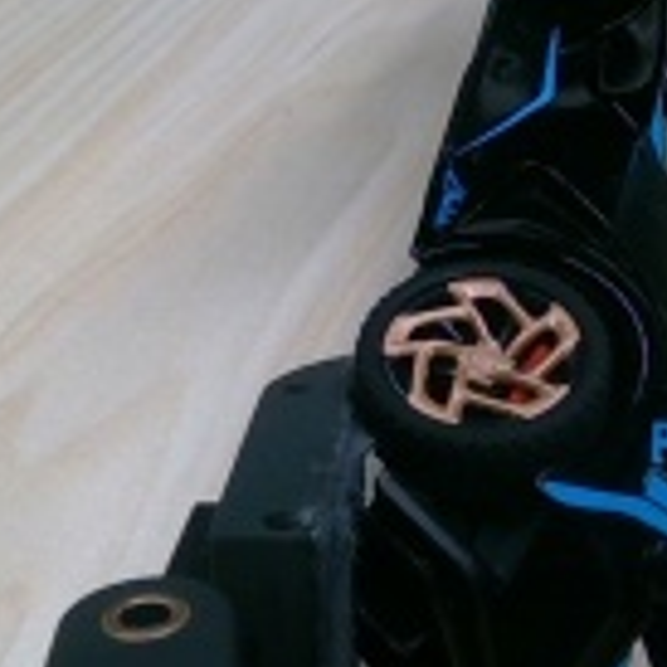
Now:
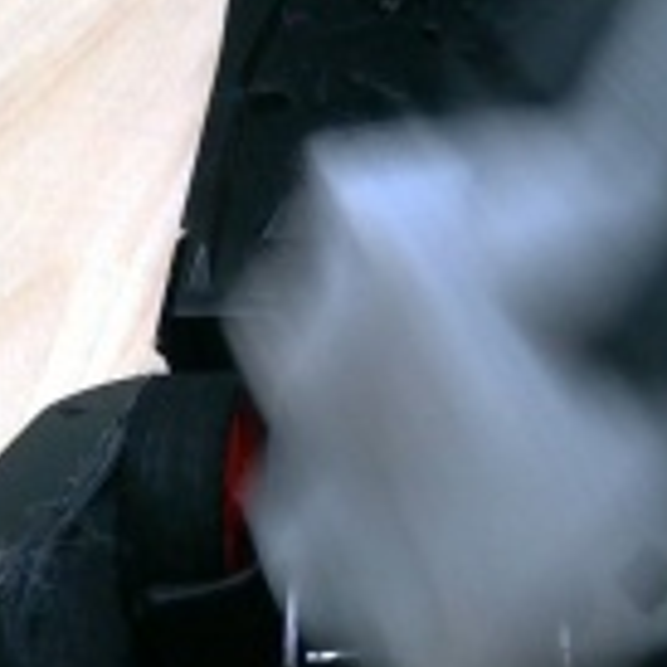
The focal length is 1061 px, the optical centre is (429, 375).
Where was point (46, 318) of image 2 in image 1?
[163, 420]
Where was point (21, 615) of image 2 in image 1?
on the gripper
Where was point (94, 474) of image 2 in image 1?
on the gripper
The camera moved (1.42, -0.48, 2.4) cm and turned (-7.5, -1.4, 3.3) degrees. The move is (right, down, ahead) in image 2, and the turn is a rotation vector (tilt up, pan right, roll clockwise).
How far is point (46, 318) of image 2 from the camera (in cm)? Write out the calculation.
In image 1: (163, 420)
Lens distortion: small
Corrected for the turn = (163, 420) rotated by (7.5, 1.4, -3.3) degrees = (189, 296)
Shift in x = 189 − 46 = 143 px
Pixels from centre = 189 − 429 = -240 px
Depth = (focal length × move right − pixels from centre × move ahead) / shift = (1061 × 1.42 − (-240) × 2.4) / 143 = (1506.62 − (-576)) / 143 = 2082.62 / 143 = 14.6 cm
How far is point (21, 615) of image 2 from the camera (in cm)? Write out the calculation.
In image 1: it moves with the camera, so can't triangulate
Estimated depth ≈ 6.5 cm
